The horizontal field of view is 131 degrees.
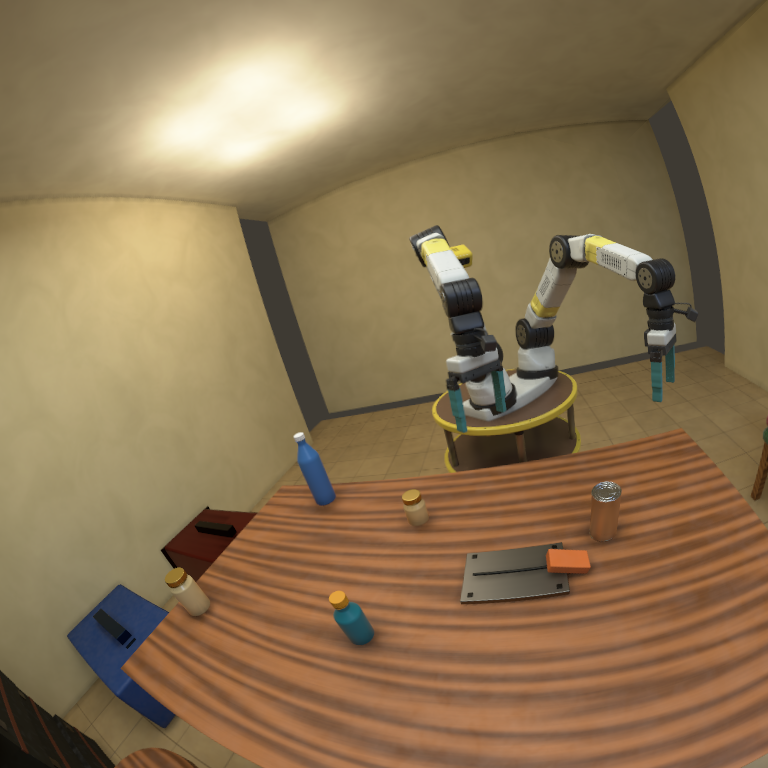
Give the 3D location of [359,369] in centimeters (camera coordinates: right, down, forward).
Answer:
(-32.1, -19.0, 440.3)

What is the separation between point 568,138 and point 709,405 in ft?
10.313

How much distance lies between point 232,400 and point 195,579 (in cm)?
154.5

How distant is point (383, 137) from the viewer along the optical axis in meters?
2.548

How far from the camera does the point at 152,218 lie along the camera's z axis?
2072 millimetres

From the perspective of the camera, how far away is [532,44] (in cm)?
123.6

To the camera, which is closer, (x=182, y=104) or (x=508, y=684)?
(x=508, y=684)

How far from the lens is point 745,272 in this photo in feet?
5.103

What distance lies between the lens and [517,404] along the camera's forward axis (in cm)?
106.3

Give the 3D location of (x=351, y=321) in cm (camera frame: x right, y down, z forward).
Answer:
(-41.2, -79.3, 420.8)

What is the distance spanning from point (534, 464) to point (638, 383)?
2.673m

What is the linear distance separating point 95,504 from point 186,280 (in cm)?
189.6

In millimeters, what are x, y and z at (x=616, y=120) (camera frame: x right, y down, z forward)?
(2719, -3082, 2391)

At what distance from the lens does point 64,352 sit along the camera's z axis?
1.376 metres

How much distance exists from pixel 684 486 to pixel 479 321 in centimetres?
68.6

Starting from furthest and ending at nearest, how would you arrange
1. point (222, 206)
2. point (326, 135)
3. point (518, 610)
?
point (222, 206)
point (326, 135)
point (518, 610)

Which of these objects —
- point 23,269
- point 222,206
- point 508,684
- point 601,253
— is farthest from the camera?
point 222,206

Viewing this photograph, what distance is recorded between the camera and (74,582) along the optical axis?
1091 millimetres

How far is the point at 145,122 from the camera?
1.154m

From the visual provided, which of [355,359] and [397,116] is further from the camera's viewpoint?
[355,359]

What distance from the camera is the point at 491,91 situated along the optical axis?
6.274 feet

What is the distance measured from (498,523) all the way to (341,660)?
0.493 metres

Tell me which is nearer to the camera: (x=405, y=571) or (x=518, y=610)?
(x=518, y=610)
